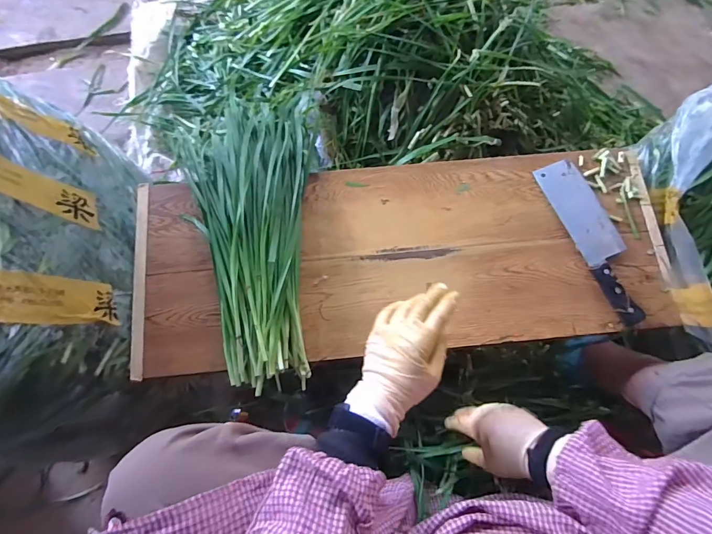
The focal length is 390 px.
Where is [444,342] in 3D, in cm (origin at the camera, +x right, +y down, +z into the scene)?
(10.6, 9.1, 46.3)

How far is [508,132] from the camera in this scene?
2.478 ft

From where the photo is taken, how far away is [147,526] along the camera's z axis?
1.080 feet

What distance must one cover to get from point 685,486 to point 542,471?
125 mm

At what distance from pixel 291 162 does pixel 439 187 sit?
243mm

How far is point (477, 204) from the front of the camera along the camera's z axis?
626 mm

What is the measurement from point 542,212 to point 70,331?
0.69 metres

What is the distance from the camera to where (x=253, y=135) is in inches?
24.68

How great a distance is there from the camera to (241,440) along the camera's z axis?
0.41 metres

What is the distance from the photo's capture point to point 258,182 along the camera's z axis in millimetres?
592

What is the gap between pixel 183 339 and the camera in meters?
0.57

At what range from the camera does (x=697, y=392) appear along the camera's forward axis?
504mm

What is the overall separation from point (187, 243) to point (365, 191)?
290 mm

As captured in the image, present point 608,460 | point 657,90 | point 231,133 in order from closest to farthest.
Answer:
1. point 608,460
2. point 231,133
3. point 657,90

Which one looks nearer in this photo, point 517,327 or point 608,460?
point 608,460

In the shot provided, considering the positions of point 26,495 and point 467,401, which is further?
point 26,495

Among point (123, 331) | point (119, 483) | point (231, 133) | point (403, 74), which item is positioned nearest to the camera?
point (119, 483)

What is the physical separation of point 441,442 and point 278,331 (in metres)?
0.31

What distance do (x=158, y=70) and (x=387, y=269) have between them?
80.9 cm

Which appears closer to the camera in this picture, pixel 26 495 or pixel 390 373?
pixel 390 373

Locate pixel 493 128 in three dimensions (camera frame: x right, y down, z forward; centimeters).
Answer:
(26.1, -26.3, 73.7)

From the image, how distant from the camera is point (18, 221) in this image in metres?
0.47

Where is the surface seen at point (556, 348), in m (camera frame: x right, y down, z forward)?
(0.396, 0.161, 0.768)
